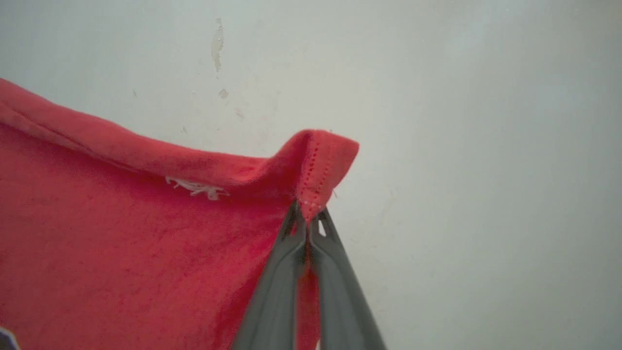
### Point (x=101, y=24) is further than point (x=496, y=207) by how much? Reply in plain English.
Compared with point (x=496, y=207), point (x=101, y=24) is farther from the lens by 81 mm.

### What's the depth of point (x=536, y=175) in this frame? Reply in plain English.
From the lens, point (x=536, y=175) is about 333 mm away.

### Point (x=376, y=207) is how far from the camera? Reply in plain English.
The range from the camera to point (x=376, y=207) is 381 mm.

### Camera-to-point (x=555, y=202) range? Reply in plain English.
The estimated depth of point (x=555, y=202) from the camera is 331 mm.

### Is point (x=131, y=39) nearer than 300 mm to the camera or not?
nope

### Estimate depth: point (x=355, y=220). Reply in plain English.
Point (x=355, y=220) is at a depth of 389 mm.

